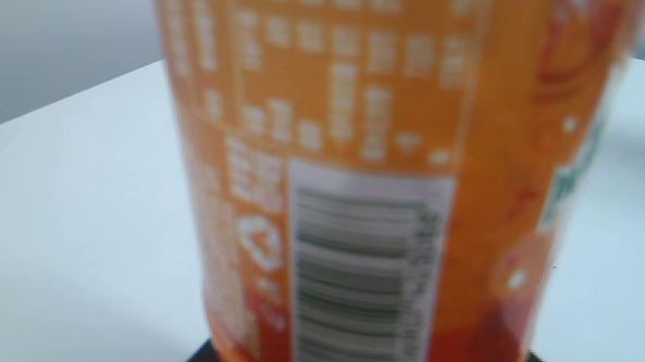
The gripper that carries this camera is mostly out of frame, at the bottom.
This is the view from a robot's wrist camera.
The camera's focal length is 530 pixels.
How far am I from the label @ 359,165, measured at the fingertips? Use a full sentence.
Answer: Measured at the fingertips, my distance to the label @ 359,165 is 0.079m.
